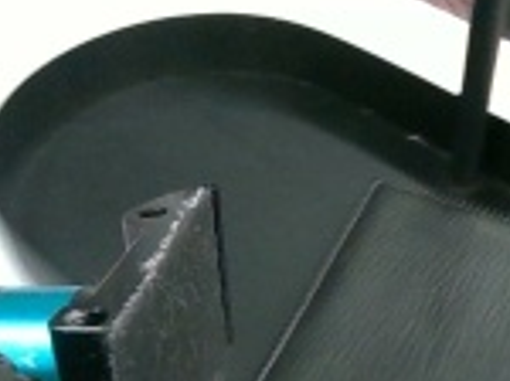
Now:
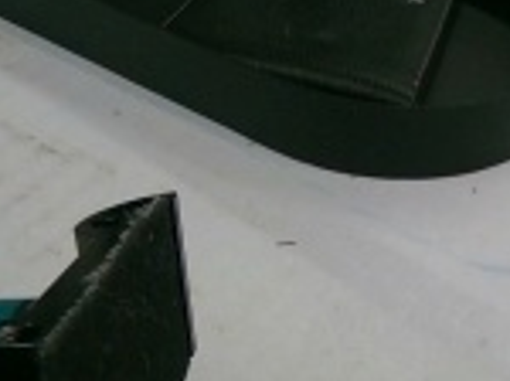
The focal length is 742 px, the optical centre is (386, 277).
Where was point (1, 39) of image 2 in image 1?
hidden
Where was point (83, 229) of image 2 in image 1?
on the gripper
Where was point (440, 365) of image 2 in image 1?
out of view
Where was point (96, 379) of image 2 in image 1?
on the gripper
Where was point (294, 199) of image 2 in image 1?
out of view
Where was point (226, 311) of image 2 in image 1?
out of view
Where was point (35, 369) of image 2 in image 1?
on the gripper
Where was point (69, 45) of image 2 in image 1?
out of view
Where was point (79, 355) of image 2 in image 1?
on the gripper
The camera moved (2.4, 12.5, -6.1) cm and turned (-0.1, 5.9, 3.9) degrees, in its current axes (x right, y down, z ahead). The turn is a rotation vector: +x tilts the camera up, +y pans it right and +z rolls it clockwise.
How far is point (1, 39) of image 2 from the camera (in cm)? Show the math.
In image 1: hidden, so can't triangulate
Estimated depth ≈ 28.1 cm
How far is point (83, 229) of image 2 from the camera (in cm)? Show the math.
In image 1: it moves with the camera, so can't triangulate
Estimated depth ≈ 9.8 cm
